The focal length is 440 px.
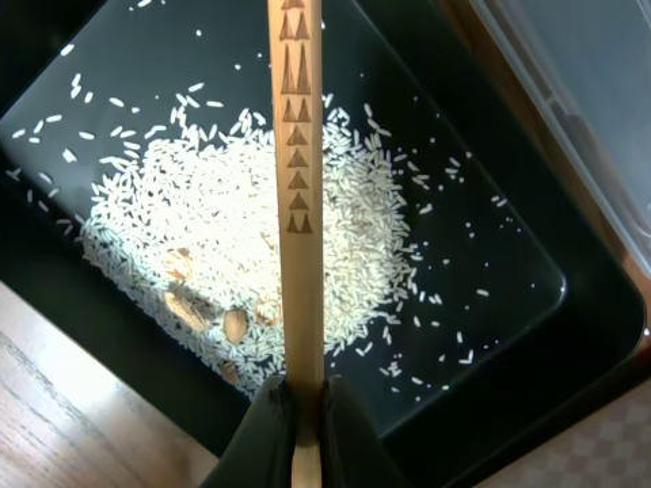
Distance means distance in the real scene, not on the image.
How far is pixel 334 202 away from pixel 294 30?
138 millimetres

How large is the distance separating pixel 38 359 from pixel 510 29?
0.904ft

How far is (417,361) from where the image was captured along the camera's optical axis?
23.7cm

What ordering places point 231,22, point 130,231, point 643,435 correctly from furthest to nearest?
point 643,435 > point 130,231 > point 231,22

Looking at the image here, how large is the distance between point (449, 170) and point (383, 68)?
0.06 m

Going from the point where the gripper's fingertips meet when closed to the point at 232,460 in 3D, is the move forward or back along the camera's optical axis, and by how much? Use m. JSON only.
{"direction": "back", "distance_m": 0.036}

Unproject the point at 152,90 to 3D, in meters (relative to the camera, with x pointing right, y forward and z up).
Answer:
(-0.074, 0.184, 0.066)

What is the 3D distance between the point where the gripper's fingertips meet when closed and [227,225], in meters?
0.12

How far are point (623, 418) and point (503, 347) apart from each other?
9.3 centimetres

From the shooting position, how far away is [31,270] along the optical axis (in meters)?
0.18

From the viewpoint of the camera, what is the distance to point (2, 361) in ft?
0.72

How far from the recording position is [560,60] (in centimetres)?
19.5

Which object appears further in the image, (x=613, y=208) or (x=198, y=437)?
(x=613, y=208)

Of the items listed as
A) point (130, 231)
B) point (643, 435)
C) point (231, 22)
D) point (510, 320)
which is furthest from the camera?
point (643, 435)

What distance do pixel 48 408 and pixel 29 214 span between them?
11.1 centimetres

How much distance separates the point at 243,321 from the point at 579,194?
0.572ft

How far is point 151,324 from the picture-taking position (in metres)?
0.21

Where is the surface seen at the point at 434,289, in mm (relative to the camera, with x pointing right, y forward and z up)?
(55, 225, -23)

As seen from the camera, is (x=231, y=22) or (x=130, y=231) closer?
(x=231, y=22)

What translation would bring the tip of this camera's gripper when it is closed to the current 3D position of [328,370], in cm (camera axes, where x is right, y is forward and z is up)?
(0.8, 13.9, -3.3)

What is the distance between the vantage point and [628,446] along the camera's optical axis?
269 millimetres

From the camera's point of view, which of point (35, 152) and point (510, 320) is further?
point (510, 320)

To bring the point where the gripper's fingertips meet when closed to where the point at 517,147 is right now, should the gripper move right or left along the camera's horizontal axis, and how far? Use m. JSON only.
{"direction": "right", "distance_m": 0.084}

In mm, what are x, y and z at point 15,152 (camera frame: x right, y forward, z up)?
(-137, 186, 41)

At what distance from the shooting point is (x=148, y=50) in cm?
18.0

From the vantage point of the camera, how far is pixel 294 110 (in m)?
0.07

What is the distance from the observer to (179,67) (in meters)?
0.18
